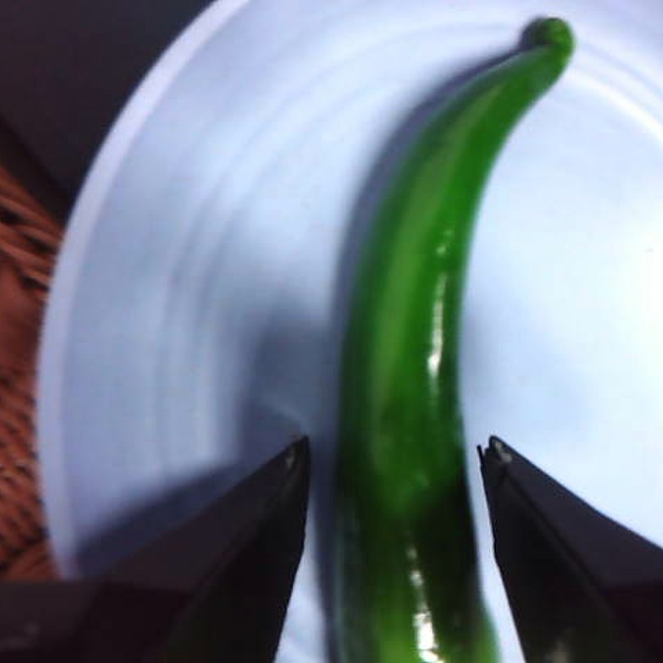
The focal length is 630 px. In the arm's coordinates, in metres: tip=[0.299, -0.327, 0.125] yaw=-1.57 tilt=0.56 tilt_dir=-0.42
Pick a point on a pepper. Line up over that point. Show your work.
Pepper: at (408, 586)
Spot straight below the gripper: (398, 459)
Gap right in the image ≈ 0.001 m
Gap up in the image ≈ -0.025 m
Image right, in the arm's axes = (cos(yaw), sin(yaw)) = (cos(-1.57), sin(-1.57)) = (0.001, -1.000)
Image up, in the arm's axes = (-sin(yaw), cos(yaw)) = (1.000, 0.001)
Move = gap right × image right + gap up × image up = 0.001 × (0.001, -1.000) + (-0.025) × (1.000, 0.001) = (-0.025, -0.001) m
Goal = tip + move = (0.299, -0.327) + (-0.025, -0.001) = (0.274, -0.328) m
Distance to move = √((-0.025)² + (-0.001)²) = 0.025 m
Lined up to begin with (within 0.02 m)? 0.025 ≥ 0.02, so no
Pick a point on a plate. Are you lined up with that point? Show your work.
Plate: at (647, 300)
Spot straight below the gripper: (398, 459)
Gap right in the image ≈ 0.084 m
Gap up in the image ≈ 0.043 m
Image right, in the arm's axes = (cos(yaw), sin(yaw)) = (cos(-1.57), sin(-1.57)) = (0.001, -1.000)
Image up, in the arm's axes = (-sin(yaw), cos(yaw)) = (1.000, 0.001)
Move = gap right × image right + gap up × image up = 0.084 × (0.001, -1.000) + 0.043 × (1.000, 0.001) = (0.043, -0.084) m
Goal = tip + move = (0.299, -0.327) + (0.043, -0.084) = (0.342, -0.411) m
Distance to move = √(0.043² + (-0.084)²) = 0.094 m
Lined up (within 0.02 m)? 0.094 ≥ 0.02, so no
